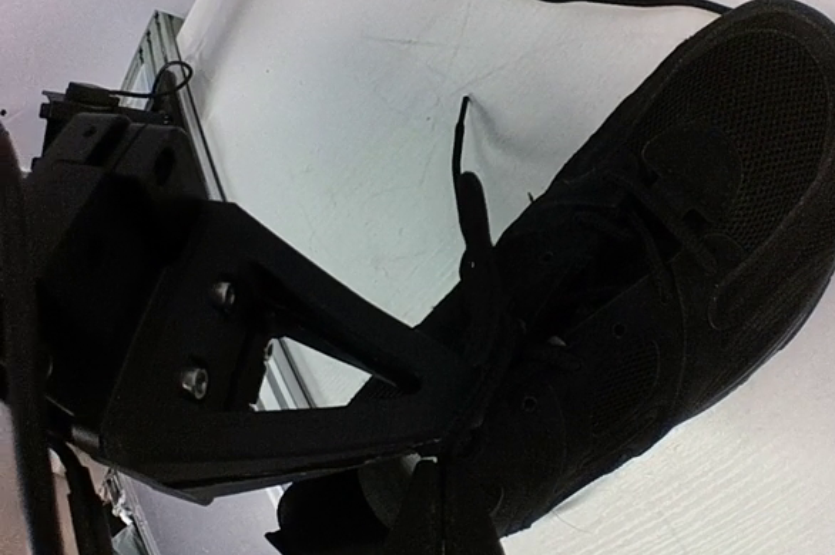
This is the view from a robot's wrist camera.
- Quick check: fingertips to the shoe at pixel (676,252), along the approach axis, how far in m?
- Approximately 0.044 m.
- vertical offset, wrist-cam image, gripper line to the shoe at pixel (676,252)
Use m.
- Up 0.028 m.
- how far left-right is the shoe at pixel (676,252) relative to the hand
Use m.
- Right 0.059 m.
